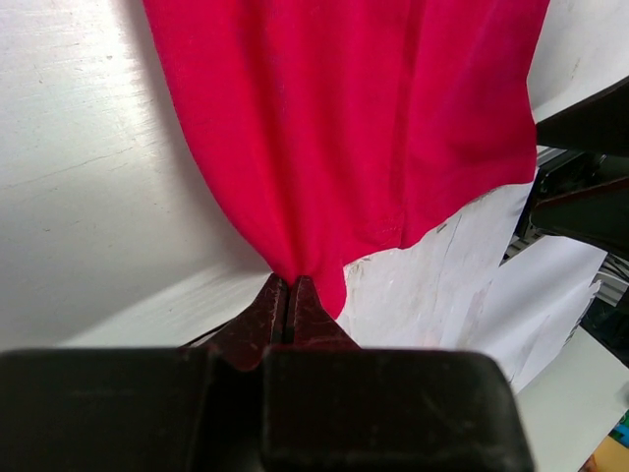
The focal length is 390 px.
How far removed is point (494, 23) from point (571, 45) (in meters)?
0.107

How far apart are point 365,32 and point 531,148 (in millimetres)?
143

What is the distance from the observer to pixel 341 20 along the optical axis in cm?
13.3

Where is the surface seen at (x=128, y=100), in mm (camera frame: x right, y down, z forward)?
(-53, -41, 113)

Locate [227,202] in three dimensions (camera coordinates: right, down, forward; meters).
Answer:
(-0.028, -0.013, 0.137)

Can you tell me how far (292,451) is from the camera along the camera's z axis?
30 mm

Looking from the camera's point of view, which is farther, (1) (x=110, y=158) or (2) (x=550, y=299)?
(2) (x=550, y=299)

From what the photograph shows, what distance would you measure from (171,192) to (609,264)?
79.7 centimetres

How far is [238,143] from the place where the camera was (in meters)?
0.130

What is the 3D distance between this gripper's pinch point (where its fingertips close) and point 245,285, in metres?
0.039

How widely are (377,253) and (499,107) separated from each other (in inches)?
4.14

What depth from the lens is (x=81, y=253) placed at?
12.7cm

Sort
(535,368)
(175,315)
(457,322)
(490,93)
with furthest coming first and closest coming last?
(535,368) > (457,322) > (490,93) > (175,315)

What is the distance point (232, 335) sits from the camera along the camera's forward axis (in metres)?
0.087

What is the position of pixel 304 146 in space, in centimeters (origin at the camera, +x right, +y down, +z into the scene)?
(-0.1, -3.6, 14.8)

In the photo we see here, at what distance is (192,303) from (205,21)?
0.355ft

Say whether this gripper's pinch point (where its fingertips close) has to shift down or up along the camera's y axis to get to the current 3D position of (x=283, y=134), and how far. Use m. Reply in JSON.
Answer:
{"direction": "up", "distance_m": 0.055}

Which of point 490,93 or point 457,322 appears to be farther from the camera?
point 457,322

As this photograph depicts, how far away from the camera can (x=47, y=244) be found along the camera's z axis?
12.0 cm

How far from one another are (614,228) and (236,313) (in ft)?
0.593

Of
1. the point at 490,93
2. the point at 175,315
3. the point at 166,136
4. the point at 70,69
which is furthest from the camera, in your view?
the point at 490,93

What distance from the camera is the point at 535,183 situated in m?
0.315

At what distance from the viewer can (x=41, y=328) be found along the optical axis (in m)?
0.132

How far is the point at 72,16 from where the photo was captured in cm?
9.6

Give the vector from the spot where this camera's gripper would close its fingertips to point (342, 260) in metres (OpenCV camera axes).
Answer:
(0.023, -0.007, 0.041)

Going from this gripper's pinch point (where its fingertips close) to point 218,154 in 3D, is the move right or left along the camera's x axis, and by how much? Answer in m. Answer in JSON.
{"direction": "left", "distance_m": 0.024}

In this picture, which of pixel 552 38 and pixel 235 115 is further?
pixel 552 38
